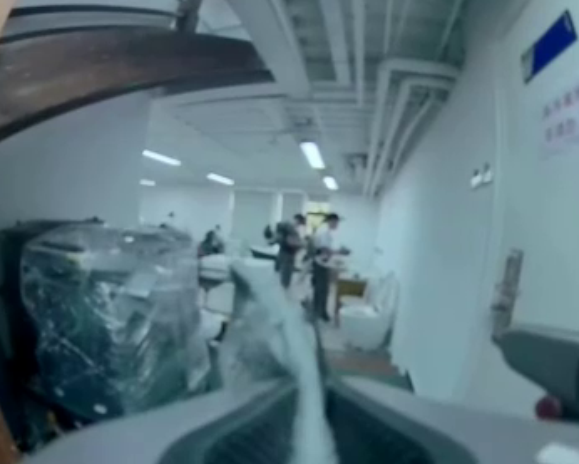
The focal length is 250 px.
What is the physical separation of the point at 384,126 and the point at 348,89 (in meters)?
0.657

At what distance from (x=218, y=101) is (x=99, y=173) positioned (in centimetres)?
130.6

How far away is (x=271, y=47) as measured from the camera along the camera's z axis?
1.530 meters

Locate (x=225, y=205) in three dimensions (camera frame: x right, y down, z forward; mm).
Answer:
(-1152, -487, 4481)

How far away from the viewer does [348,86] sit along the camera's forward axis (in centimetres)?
201.4

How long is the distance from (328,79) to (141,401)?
2.410 meters

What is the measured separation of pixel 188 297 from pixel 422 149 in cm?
247.6

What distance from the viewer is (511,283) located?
2.114 ft

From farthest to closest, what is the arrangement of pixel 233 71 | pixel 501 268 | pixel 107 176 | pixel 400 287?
1. pixel 400 287
2. pixel 107 176
3. pixel 233 71
4. pixel 501 268

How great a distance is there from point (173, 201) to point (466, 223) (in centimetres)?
456.3

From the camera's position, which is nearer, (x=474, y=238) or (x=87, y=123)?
(x=474, y=238)

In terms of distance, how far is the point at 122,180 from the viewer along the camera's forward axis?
2118 millimetres

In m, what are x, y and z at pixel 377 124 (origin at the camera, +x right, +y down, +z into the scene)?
(0.850, -1.071, 2.333)

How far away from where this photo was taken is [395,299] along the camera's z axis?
8.926ft

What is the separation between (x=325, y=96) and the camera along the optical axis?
7.080 ft

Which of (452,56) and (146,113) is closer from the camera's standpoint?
(452,56)

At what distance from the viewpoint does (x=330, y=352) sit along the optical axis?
2.520m

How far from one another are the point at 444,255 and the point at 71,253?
183.0cm

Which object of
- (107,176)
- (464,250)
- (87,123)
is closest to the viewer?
(464,250)

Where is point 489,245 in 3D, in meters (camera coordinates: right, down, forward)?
(0.815, 0.040, 0.861)

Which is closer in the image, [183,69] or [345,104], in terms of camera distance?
[183,69]

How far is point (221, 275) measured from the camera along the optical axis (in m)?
2.658

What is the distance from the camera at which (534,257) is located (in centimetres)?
56.0
